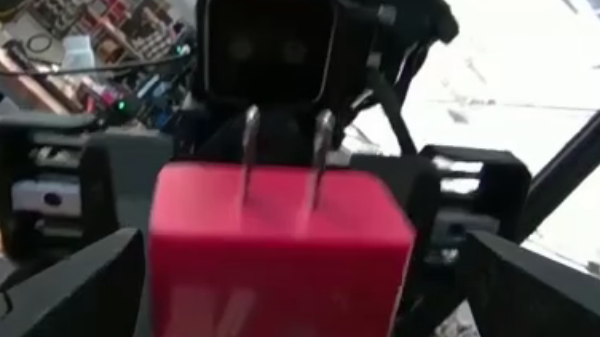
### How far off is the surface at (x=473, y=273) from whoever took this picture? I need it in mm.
104 mm

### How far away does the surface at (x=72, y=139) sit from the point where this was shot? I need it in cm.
17.3 cm

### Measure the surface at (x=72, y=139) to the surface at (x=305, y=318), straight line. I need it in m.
0.121 m

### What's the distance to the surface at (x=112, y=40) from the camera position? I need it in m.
4.765 m

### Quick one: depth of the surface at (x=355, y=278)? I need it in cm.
8.8 cm

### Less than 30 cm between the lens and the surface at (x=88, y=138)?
Yes

